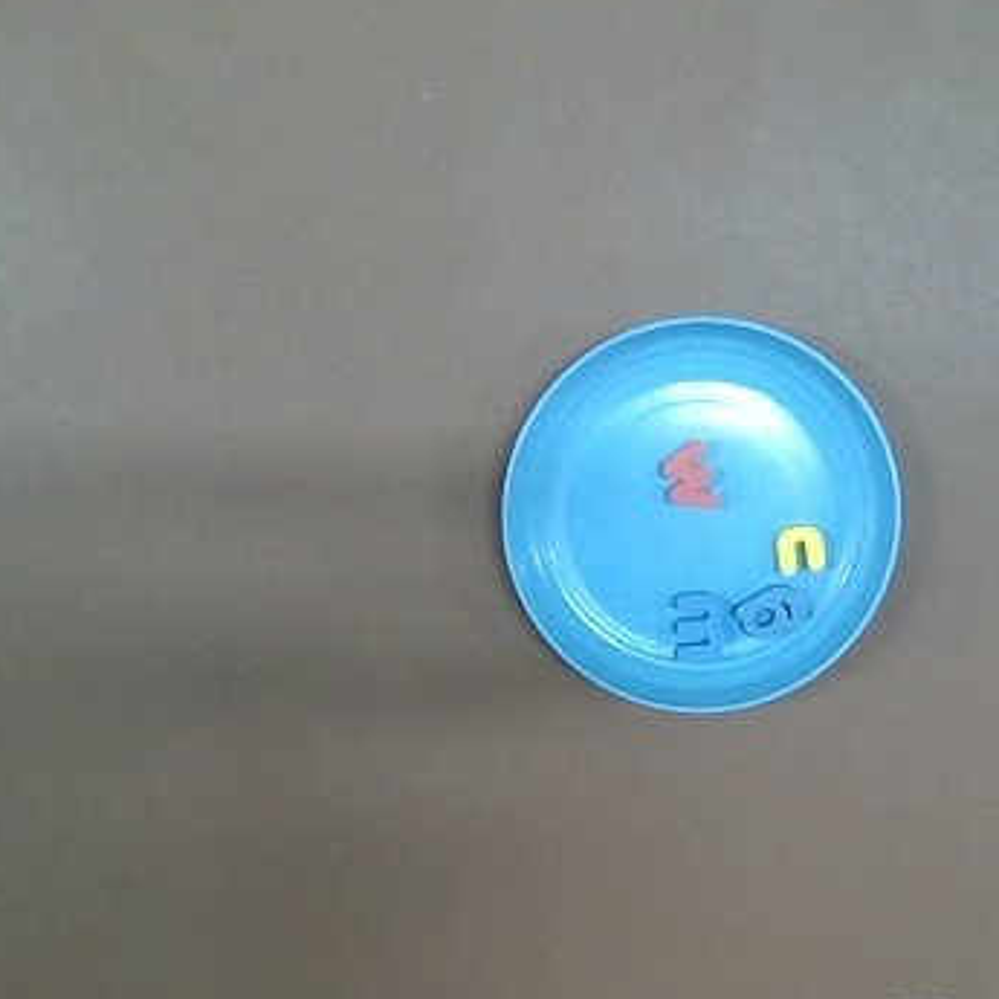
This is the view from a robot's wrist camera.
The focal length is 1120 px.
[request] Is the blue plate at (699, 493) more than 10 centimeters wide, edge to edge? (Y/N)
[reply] Y
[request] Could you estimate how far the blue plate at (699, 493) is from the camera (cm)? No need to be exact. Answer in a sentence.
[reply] The distance between the lens and the blue plate at (699, 493) is 57 centimeters.
